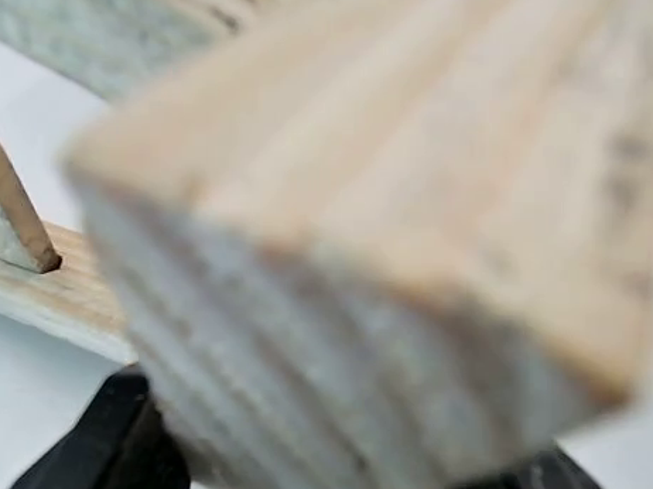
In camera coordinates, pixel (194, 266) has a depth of 48 millimeters.
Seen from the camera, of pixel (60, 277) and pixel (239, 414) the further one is pixel (60, 277).
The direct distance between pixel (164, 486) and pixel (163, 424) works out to 11 millimeters.
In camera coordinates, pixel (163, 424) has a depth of 62 millimeters.
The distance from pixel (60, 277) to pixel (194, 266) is 144 millimeters.
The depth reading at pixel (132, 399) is 61 millimeters.
